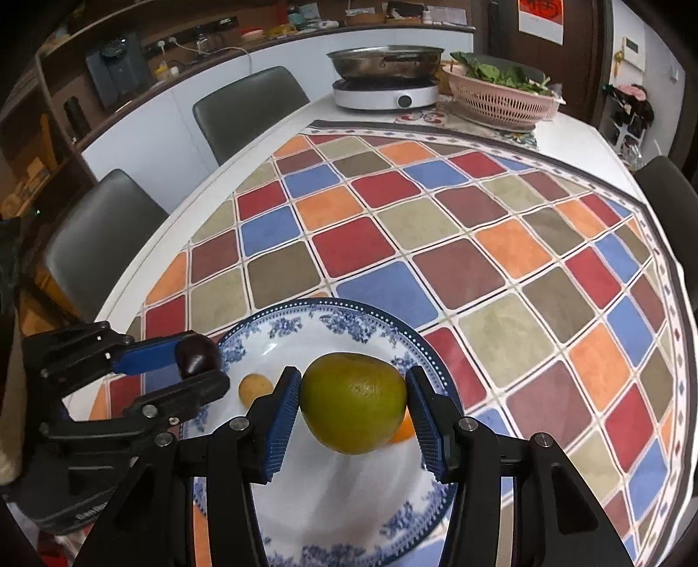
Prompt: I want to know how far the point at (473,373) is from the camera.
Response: About 182 mm

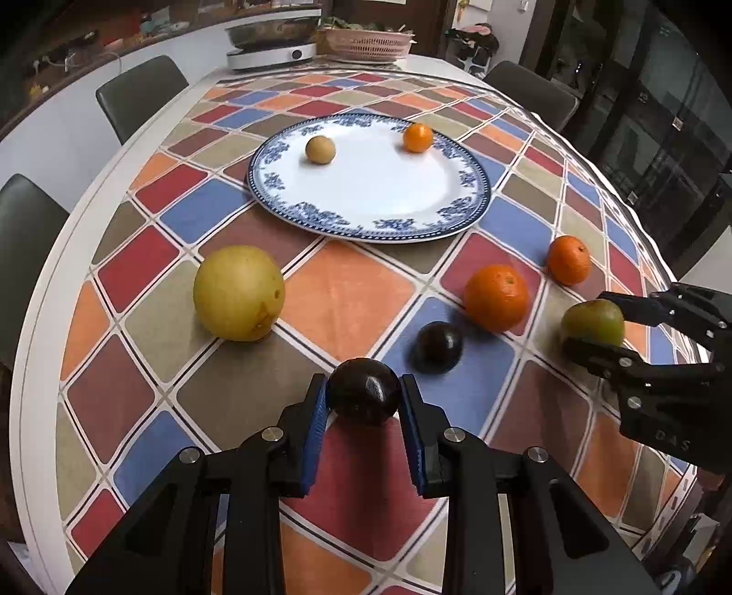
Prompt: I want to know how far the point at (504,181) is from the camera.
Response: About 254 mm

